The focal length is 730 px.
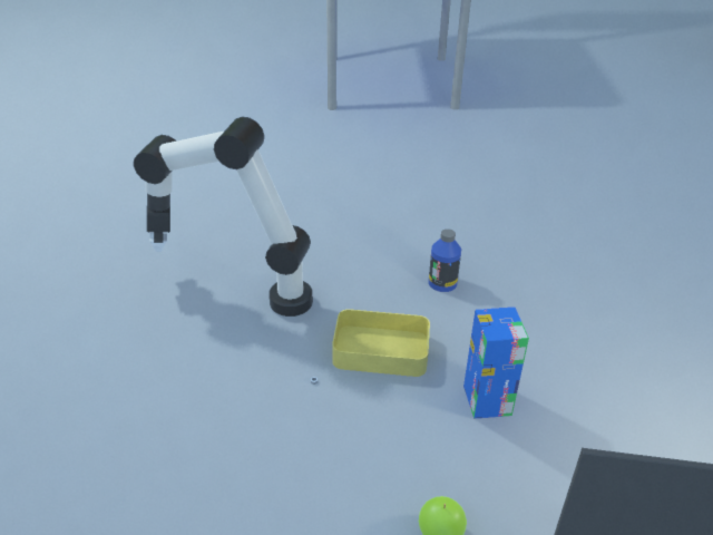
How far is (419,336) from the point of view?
147.4 cm

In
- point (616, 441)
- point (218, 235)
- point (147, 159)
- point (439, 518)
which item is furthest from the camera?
point (218, 235)

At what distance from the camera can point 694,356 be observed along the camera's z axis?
1.447 metres

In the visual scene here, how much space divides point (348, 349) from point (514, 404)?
1.098 feet

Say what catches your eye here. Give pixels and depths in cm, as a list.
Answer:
- box (495,361): 122.6 cm
- bottle (445,262): 153.7 cm
- tray (381,342): 145.7 cm

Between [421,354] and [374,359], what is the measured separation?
0.109 m

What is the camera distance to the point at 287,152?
81.04 inches

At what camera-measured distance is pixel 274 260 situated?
1.438 meters

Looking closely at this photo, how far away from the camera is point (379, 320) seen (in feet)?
4.839

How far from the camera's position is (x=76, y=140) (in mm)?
2098

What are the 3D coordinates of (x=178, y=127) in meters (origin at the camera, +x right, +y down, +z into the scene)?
(-0.530, -0.417, 2.168)

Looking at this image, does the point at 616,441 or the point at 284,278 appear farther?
the point at 284,278

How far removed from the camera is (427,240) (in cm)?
173.6

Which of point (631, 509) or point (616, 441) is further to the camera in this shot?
point (616, 441)

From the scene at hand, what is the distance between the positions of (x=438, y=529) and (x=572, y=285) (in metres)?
0.722

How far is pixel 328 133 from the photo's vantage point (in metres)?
2.149

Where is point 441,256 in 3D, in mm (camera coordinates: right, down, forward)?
(177, -22, 1531)

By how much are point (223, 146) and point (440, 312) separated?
0.565m
